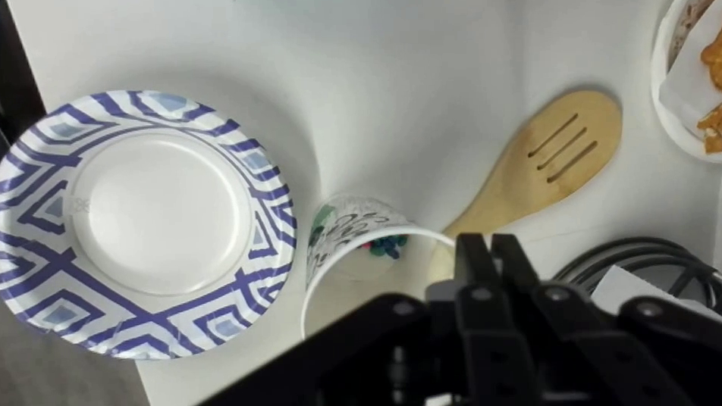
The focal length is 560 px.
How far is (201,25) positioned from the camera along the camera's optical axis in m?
0.311

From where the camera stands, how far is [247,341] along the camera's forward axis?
1.223 ft

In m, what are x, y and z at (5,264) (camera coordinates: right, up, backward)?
(-0.178, -0.031, -0.287)

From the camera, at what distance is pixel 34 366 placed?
4.334ft

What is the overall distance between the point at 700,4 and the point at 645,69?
1.94 inches

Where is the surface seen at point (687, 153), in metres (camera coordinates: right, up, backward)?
(0.236, 0.036, -0.393)

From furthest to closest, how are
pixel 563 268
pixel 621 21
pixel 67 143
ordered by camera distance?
pixel 563 268 → pixel 621 21 → pixel 67 143

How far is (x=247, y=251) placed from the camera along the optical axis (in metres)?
0.332

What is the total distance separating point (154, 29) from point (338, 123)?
11.2 centimetres

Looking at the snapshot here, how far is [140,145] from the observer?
1.031 feet

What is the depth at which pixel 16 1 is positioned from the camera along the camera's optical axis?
0.965ft

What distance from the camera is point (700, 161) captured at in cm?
39.8

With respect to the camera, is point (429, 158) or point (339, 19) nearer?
point (339, 19)

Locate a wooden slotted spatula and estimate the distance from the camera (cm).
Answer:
[550, 148], 36.8 cm

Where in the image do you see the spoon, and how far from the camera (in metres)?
[441, 263], 0.377 metres

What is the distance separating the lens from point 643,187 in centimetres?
39.5

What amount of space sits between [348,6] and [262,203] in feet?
0.403

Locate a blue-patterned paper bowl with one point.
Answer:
[142, 211]

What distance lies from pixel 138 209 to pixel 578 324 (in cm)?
27.5

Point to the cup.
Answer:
(349, 228)

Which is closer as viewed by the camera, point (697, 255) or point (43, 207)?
point (43, 207)
